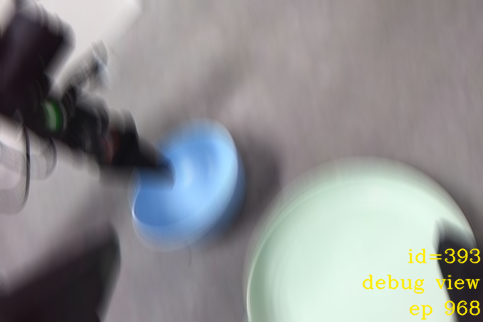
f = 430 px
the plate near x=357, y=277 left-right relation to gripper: Right.
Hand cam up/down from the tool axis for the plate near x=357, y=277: Down.
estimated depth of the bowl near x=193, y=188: 52 cm.
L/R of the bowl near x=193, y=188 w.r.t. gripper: Left.
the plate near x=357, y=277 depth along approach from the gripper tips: 21 cm.
